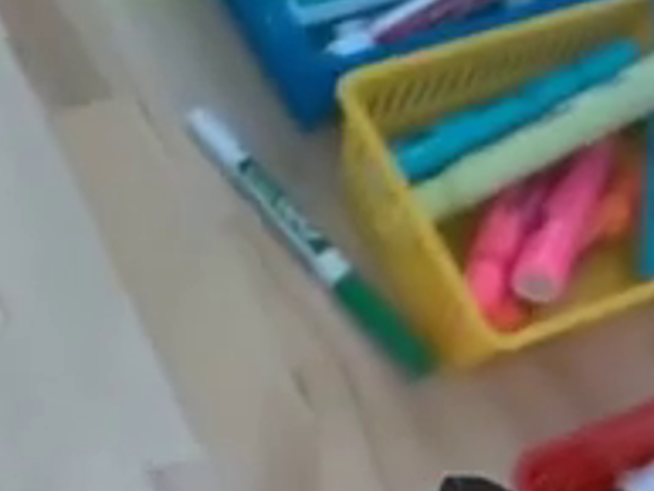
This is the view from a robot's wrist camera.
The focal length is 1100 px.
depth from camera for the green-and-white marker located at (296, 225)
~42.8 centimeters.
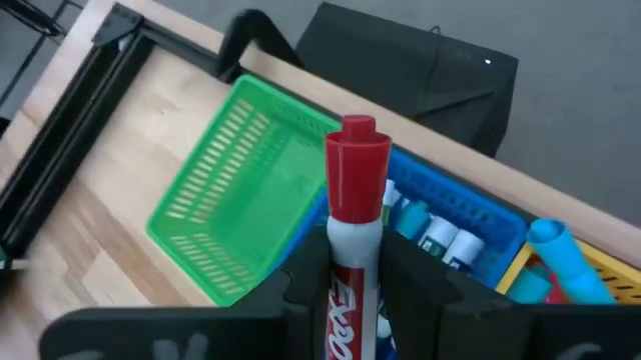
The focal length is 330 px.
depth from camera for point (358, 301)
~9.5 centimeters.
